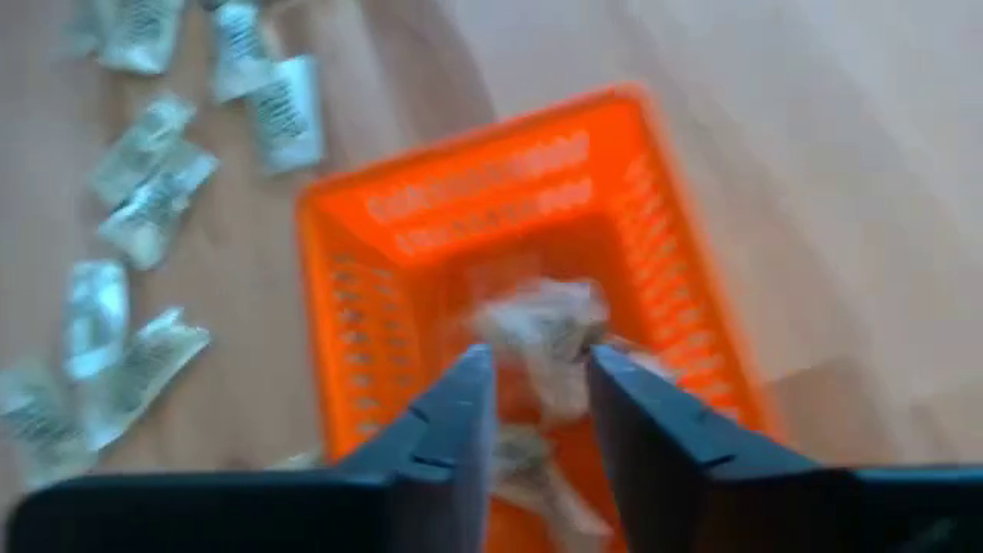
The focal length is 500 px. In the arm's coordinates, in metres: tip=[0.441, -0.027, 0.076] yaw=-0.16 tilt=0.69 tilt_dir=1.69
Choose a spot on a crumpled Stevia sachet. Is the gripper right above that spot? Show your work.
Crumpled Stevia sachet: at (541, 329)
Where the gripper would land: (574, 391)
Gap right in the picture ≈ -0.009 m
Gap up in the picture ≈ 0.020 m
Picture right, in the arm's axes = (cos(yaw), sin(yaw)) = (cos(-0.16), sin(-0.16)) = (0.987, -0.159)
Picture up, in the arm's axes = (-sin(yaw), cos(yaw)) = (0.159, 0.987)
Move = gap right × picture right + gap up × picture up = -0.009 × (0.987, -0.159) + 0.020 × (0.159, 0.987) = (-0.006, 0.021) m
New position = tip + move = (0.441, -0.027) + (-0.006, 0.021) = (0.435, -0.006) m
Length of the move = √((-0.006)² + 0.021²) = 0.022 m
Lined up (within 0.02 m)? 0.022 ≥ 0.02, so no
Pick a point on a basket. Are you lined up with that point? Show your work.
Basket: at (463, 172)
Where the gripper would land: (574, 391)
Gap right in the picture ≈ -0.030 m
Gap up in the picture ≈ 0.068 m
Picture right, in the arm's axes = (cos(yaw), sin(yaw)) = (cos(-0.16), sin(-0.16)) = (0.987, -0.159)
Picture up, in the arm's axes = (-sin(yaw), cos(yaw)) = (0.159, 0.987)
Move = gap right × picture right + gap up × picture up = -0.030 × (0.987, -0.159) + 0.068 × (0.159, 0.987) = (-0.019, 0.072) m
New position = tip + move = (0.441, -0.027) + (-0.019, 0.072) = (0.422, 0.045) m
Length of the move = √((-0.019)² + 0.072²) = 0.074 m
Lined up (within 0.02 m)? 0.074 ≥ 0.02, so no
